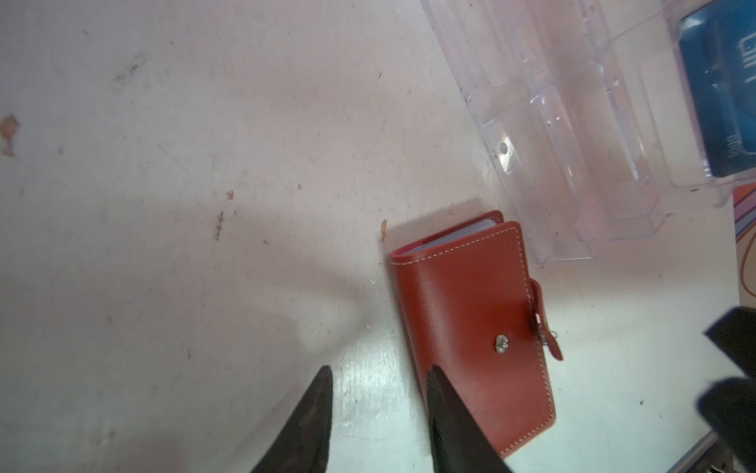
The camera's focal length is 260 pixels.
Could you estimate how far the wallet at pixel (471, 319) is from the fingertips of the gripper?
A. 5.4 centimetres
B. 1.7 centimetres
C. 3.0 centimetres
A
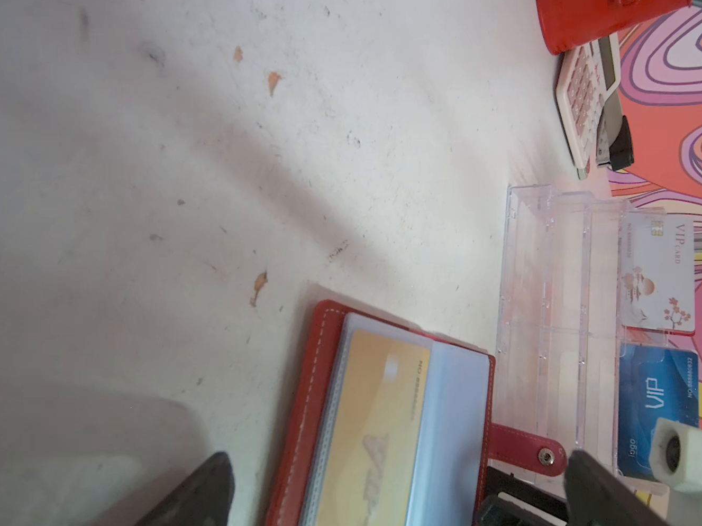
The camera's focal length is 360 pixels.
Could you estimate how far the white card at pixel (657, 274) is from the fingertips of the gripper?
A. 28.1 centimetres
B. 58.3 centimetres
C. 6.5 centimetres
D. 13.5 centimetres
A
